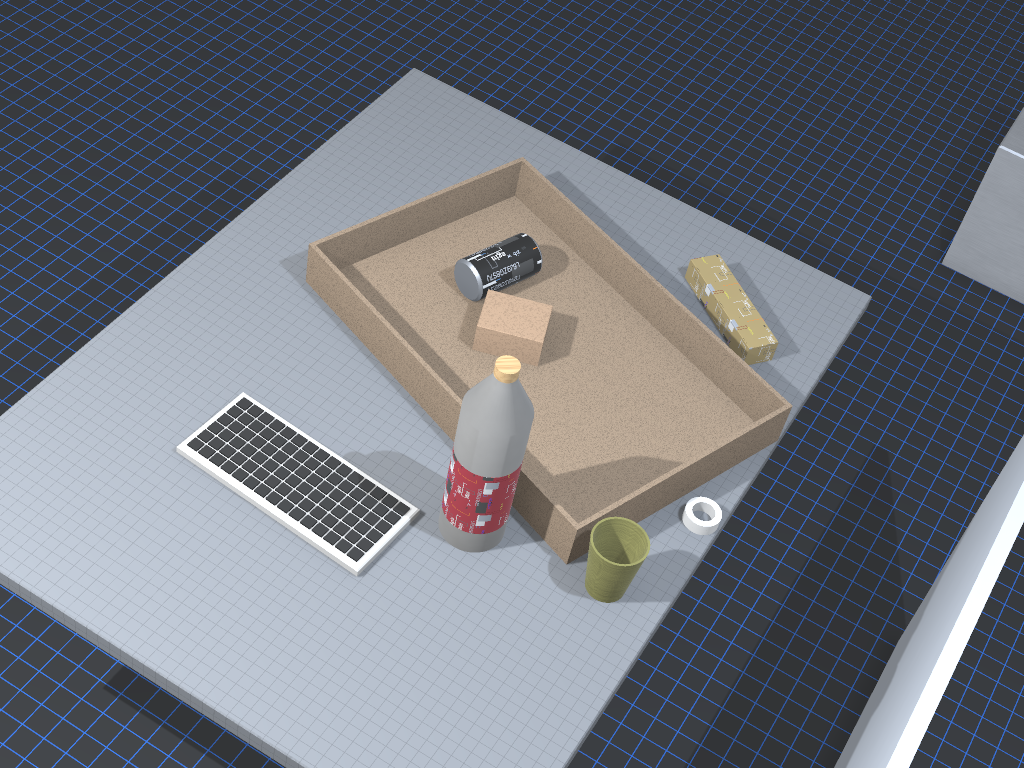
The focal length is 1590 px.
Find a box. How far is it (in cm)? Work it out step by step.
Pixel: (731, 309)
Opposite edges: (713, 321), (747, 298)
Apparent size = sqrt((747 - 713)^2 + (321 - 298)^2) = 41 px
True size: about 6.2 cm
Depth = focal length * true size / apparent size = 1590 * 6.2 / 41 = 240.4 cm
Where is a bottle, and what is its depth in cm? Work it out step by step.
Pixel: (486, 459)
Opposite edges: (453, 446), (522, 460)
Apparent size = sqrt((522 - 453)^2 + (460 - 446)^2) = 70 px
True size: about 8.6 cm
Depth = focal length * true size / apparent size = 1590 * 8.6 / 70 = 195.3 cm
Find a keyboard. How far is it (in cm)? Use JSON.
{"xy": [299, 482], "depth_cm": 206.3}
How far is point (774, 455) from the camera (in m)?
3.231
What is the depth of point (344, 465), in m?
2.093
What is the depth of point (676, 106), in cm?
396.5
